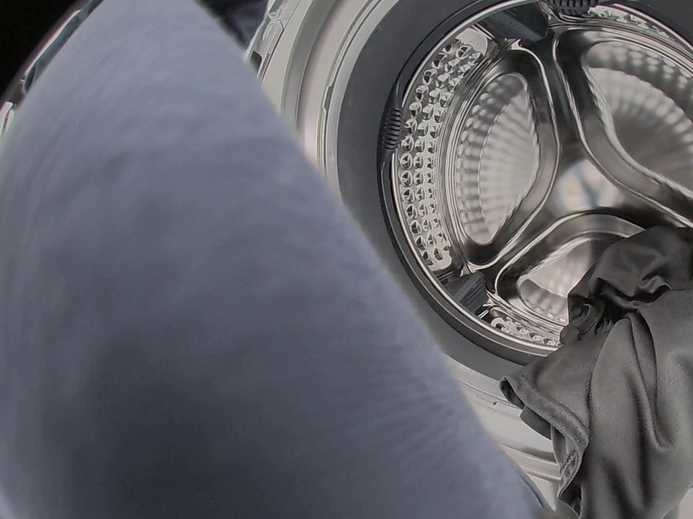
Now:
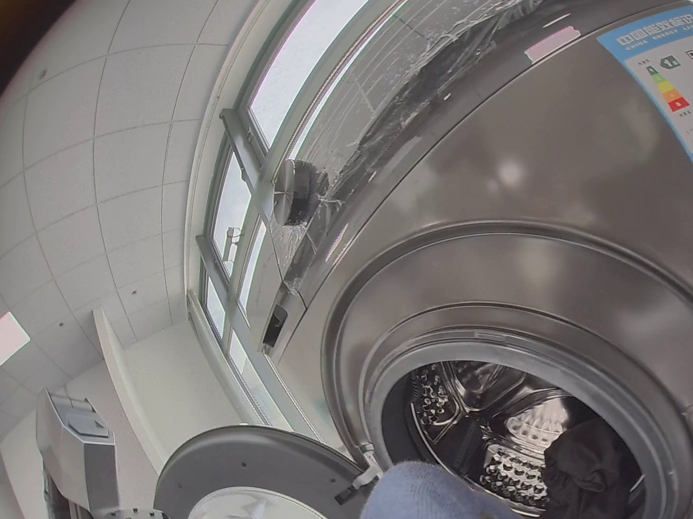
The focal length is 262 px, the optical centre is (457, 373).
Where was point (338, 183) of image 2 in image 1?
out of view
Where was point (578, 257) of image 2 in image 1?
out of view
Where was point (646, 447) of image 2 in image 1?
moved
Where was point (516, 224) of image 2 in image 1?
out of view
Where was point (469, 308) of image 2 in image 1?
out of view
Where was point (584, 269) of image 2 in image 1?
out of view
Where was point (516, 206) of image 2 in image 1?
out of view
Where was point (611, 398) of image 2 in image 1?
moved
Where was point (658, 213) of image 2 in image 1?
out of view
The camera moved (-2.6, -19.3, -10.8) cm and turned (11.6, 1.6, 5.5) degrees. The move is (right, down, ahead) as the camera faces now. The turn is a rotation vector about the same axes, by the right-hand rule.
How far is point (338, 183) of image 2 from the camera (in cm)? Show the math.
In image 1: out of view, so can't triangulate
Depth ≈ 15.1 cm
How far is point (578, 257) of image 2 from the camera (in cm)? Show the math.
In image 1: out of view, so can't triangulate
Depth ≈ 12.1 cm
